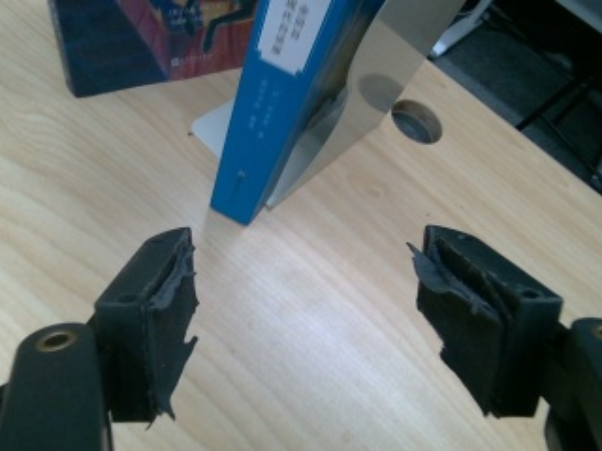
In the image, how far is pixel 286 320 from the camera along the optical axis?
24.0cm

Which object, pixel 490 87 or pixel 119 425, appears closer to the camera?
pixel 119 425

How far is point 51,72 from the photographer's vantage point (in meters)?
0.26

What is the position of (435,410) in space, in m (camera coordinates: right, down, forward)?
(0.078, 0.109, 0.244)

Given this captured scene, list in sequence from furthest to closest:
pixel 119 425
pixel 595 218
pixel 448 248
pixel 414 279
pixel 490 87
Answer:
pixel 490 87
pixel 595 218
pixel 414 279
pixel 119 425
pixel 448 248

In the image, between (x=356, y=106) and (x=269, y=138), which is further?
(x=356, y=106)

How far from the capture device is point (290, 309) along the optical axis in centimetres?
24.4

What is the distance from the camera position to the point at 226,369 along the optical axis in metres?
0.22

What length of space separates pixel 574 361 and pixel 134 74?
0.29 metres

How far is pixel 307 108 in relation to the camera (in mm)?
180

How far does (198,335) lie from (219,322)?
1.3 cm

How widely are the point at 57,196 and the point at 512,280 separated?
23.7cm

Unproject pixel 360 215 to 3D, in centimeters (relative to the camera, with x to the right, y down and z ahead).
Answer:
(4.1, -0.7, 29.4)

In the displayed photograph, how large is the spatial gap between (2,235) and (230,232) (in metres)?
0.12

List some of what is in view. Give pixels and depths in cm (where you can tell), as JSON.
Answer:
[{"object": "blue book", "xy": [290, 94], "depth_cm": 16.5}, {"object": "shiny metal bookend", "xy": [388, 66]}, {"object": "colourful book", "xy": [149, 38], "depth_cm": 25.8}]

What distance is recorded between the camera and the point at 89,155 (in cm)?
24.6

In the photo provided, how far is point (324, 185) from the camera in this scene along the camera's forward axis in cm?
29.6

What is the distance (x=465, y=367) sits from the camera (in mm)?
85
